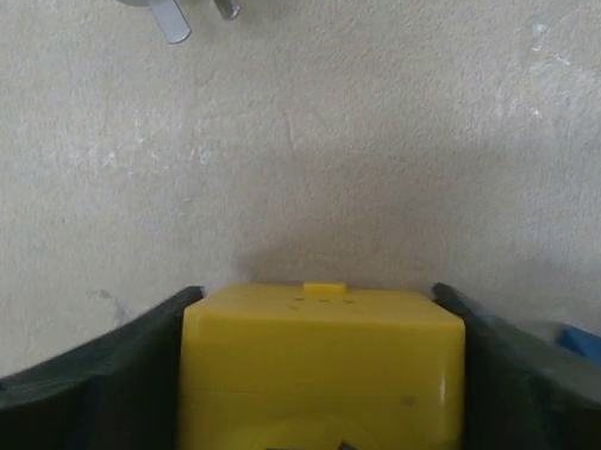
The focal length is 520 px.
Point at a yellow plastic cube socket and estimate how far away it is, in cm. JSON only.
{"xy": [323, 363], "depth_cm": 10.6}
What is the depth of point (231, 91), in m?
0.15
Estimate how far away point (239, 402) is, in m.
0.10
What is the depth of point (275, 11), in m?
0.15
